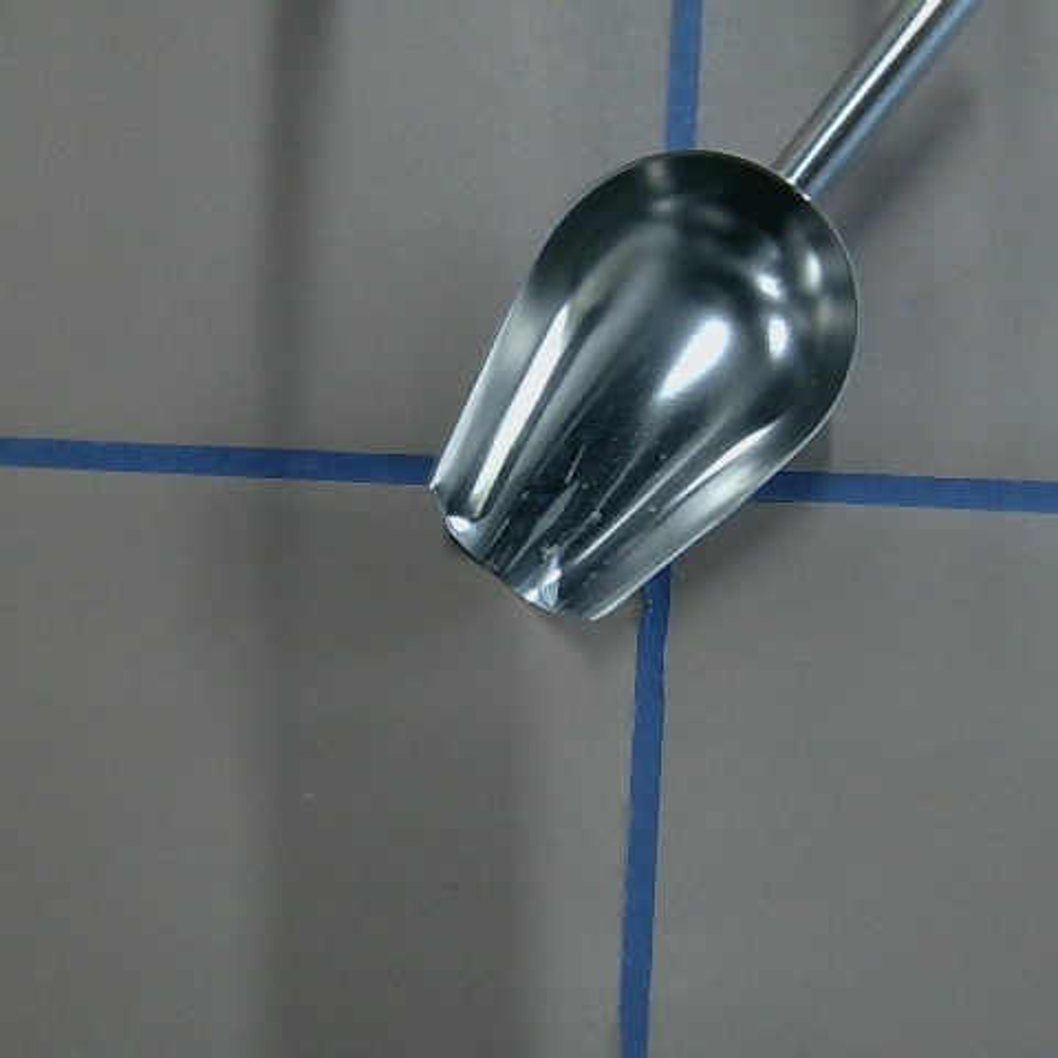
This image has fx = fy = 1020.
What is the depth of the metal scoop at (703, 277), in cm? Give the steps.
True size ≈ 9.2 cm
Edge pixels: (568, 210), (852, 351)
Apparent size = √((852 − 568)² + (351 − 210)²) = 317 px
Depth = focal length × true size / apparent size = 1020 × 9.2 / 317 = 29.6 cm
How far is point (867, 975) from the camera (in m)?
0.33
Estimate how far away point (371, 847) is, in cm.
34.3
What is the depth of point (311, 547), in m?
0.34
